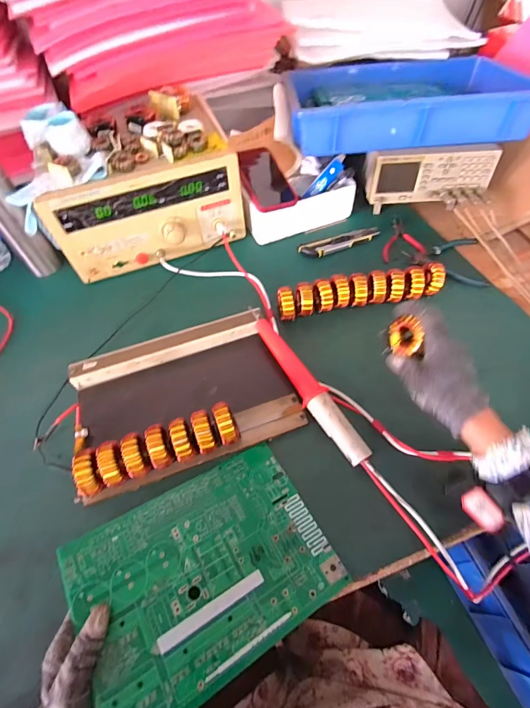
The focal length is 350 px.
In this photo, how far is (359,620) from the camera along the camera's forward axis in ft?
1.500

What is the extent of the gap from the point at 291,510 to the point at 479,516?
195 mm

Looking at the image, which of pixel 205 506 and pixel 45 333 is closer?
pixel 205 506

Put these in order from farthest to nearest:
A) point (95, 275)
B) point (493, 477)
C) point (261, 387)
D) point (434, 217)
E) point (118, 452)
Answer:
1. point (434, 217)
2. point (95, 275)
3. point (261, 387)
4. point (118, 452)
5. point (493, 477)

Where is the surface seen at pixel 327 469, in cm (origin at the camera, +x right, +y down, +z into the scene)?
(8.0, 14.8, 45.2)

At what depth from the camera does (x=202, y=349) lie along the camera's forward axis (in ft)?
1.777

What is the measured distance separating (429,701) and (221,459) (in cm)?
35.9

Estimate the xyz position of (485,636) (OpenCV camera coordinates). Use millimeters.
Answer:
(524, 671, 834)

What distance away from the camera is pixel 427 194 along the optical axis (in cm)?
65.3

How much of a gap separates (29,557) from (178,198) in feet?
1.773

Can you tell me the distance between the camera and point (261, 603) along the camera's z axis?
0.356m

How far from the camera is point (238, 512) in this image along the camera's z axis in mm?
408

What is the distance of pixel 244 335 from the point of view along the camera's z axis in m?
0.544

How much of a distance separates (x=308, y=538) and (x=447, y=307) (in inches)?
18.11

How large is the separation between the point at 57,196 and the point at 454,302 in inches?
26.19

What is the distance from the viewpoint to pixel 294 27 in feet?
2.285

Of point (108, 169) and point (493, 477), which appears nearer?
point (493, 477)

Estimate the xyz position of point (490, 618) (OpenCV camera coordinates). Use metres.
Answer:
(0.532, 0.624, 0.829)

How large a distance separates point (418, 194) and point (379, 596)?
666 mm

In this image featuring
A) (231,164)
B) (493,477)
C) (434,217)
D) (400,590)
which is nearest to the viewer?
(493,477)

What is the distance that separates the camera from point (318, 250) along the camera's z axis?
25.72 inches

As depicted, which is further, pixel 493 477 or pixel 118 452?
pixel 118 452

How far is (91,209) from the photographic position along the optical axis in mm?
544
